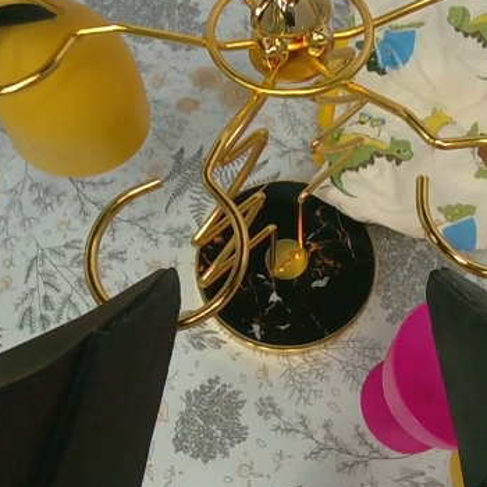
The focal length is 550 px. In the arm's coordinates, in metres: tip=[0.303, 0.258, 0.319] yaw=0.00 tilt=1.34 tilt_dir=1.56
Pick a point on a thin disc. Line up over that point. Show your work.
Thin disc: pixel (278, 315)
Spot straight below the gripper: (295, 414)
Offset right in the picture ≈ -0.014 m
Offset up in the picture ≈ 0.074 m
Picture right, in the arm's axes = (cos(yaw), sin(yaw)) = (cos(0.00), sin(0.00)) = (1.000, 0.000)
Picture up, in the arm's axes = (-sin(yaw), cos(yaw)) = (0.000, 1.000)
Move = offset right · picture right + offset up · picture up = -0.014 · (1.000, 0.000) + 0.074 · (0.000, 1.000) = (-0.014, 0.074) m
Target = tip + move = (0.303, 0.258) + (-0.014, 0.074) = (0.289, 0.332) m
Distance to move = √((-0.014)² + 0.074²) = 0.075 m
Lined up before the move (within 0.02 m)? 0.075 ≥ 0.02, so no
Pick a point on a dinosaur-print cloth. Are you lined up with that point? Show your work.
Dinosaur-print cloth: pixel (443, 61)
Spot straight below the gripper: (295, 414)
Offset right in the picture ≈ 0.137 m
Offset up in the picture ≈ 0.312 m
Picture right, in the arm's axes = (cos(yaw), sin(yaw)) = (cos(0.00), sin(0.00)) = (1.000, 0.000)
Picture up, in the arm's axes = (-sin(yaw), cos(yaw)) = (0.000, 1.000)
Move = offset right · picture right + offset up · picture up = 0.137 · (1.000, 0.000) + 0.312 · (0.000, 1.000) = (0.137, 0.312) m
Target = tip + move = (0.303, 0.258) + (0.137, 0.312) = (0.440, 0.570) m
Distance to move = √(0.137² + 0.312²) = 0.341 m
Lined up (within 0.02 m)? 0.341 ≥ 0.02, so no
